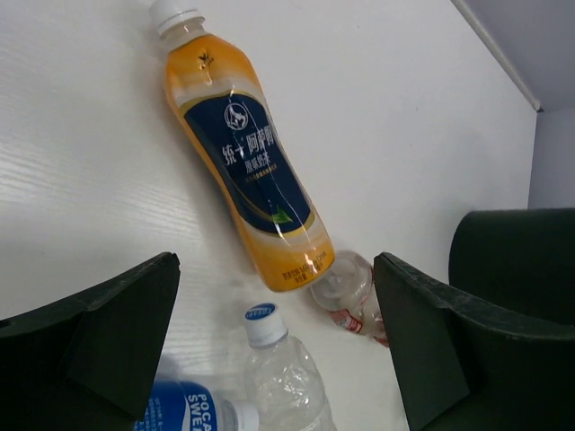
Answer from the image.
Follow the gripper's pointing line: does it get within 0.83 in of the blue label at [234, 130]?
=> no
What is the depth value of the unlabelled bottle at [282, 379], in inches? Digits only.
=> 10.8
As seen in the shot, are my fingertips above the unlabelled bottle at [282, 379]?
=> yes
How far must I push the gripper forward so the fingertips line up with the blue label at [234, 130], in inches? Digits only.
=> 4.2
